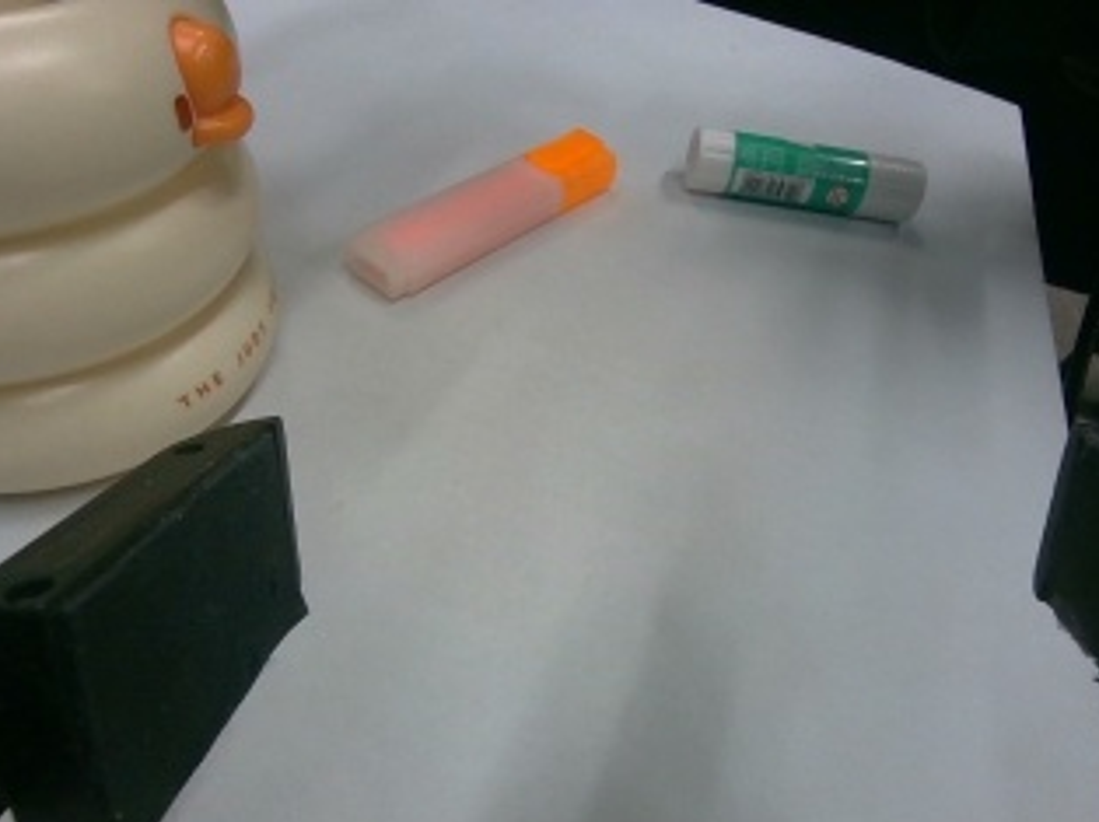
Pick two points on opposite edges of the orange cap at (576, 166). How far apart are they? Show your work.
Actual size ≈ 2.6 cm
Opposite edges: (556, 140), (600, 195)
Apparent size = √((600 − 556)² + (195 − 140)²) = 70 px
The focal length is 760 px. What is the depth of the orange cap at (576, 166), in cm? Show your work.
Depth = focal length × actual size ÷ apparent size = 760 × 2.6 ÷ 70 = 28.2 cm
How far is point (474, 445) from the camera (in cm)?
20.2
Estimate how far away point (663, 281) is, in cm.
26.9
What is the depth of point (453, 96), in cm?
33.6
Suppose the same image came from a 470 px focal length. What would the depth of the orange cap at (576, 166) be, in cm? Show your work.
Depth = focal length × actual size ÷ apparent size = 470 × 2.6 ÷ 70 = 17.5 cm
